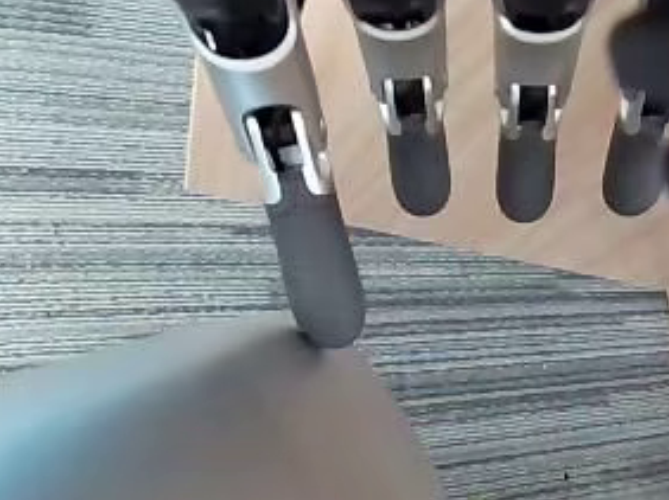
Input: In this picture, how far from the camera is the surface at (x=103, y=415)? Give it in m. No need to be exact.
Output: 0.10 m
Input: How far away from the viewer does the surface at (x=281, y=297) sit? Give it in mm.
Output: 542 mm
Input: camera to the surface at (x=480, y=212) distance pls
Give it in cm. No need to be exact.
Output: 46 cm
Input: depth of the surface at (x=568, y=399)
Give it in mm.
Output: 562 mm
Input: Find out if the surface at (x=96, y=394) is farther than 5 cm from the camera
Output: Yes
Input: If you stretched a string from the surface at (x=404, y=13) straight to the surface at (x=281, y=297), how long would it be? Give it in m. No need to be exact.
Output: 0.43 m
